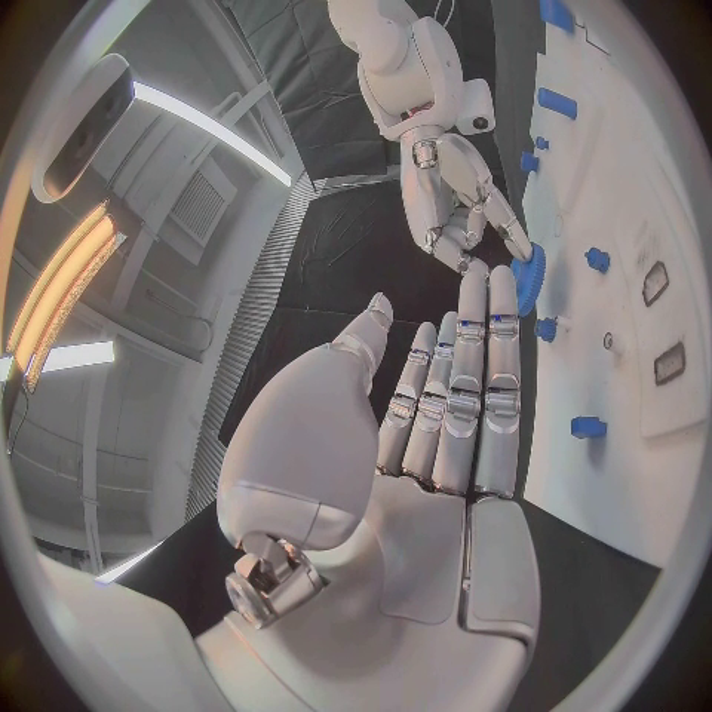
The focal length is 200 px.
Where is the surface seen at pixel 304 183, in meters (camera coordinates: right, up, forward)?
(-0.533, 1.383, 1.640)

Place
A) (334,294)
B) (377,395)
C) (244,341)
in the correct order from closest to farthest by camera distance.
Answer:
(377,395)
(334,294)
(244,341)

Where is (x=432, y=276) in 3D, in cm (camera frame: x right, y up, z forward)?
(31.4, 28.4, 79.9)

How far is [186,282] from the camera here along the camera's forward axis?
1371mm

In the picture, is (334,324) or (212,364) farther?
(212,364)

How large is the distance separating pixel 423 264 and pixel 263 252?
55.18 inches

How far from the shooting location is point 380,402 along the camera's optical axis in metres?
0.780

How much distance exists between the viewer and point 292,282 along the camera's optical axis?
119.4cm

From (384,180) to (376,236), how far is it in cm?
43.8

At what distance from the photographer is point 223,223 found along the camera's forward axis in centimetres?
156.9

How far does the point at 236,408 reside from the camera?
3.649 ft

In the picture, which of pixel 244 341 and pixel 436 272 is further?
pixel 244 341

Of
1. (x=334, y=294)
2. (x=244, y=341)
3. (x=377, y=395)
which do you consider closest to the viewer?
(x=377, y=395)

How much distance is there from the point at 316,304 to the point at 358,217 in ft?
1.661

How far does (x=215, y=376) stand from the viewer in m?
1.368

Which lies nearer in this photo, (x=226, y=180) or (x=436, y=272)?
(x=436, y=272)

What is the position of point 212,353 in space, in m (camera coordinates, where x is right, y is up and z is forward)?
(-1.209, 0.035, 1.398)

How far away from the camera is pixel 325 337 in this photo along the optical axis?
0.957 meters

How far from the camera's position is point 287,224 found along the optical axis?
1513mm

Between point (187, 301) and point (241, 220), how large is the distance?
2.761 feet

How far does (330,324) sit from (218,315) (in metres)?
1.209

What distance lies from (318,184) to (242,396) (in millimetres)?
1451

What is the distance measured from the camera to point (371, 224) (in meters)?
1.034
